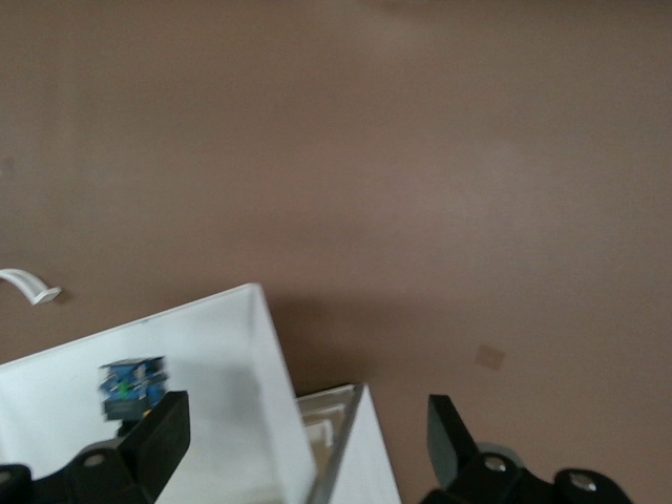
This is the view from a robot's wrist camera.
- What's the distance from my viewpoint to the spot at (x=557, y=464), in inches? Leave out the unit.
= 18.4
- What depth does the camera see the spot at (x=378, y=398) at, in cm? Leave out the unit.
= 49.8
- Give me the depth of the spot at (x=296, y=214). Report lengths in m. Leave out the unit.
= 0.510
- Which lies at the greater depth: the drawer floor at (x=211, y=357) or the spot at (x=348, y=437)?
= spot at (x=348, y=437)
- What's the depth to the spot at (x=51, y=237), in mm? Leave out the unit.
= 564
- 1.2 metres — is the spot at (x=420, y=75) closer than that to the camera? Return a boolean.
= True
